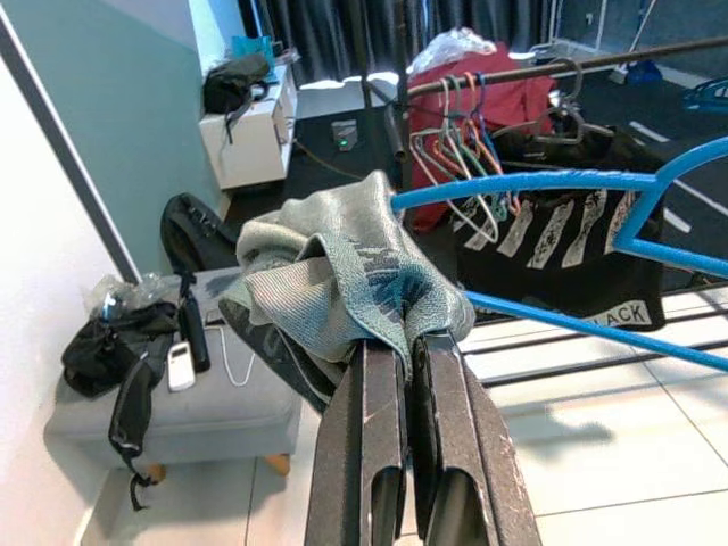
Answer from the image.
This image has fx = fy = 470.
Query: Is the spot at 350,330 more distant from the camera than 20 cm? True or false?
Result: false
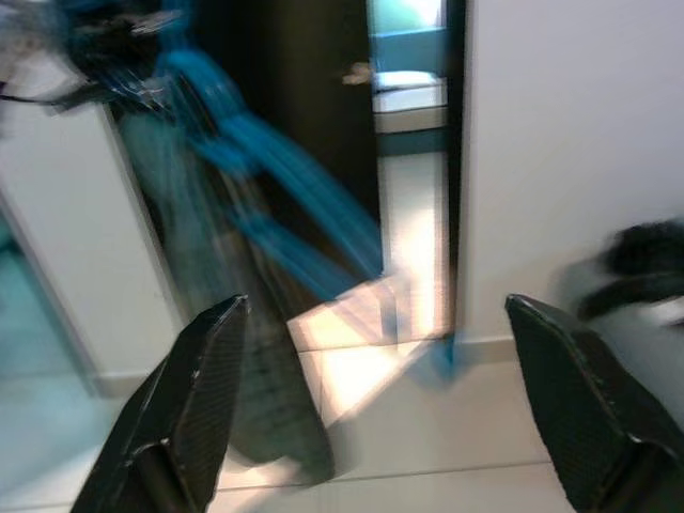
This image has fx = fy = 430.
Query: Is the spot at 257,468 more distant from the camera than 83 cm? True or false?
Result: true
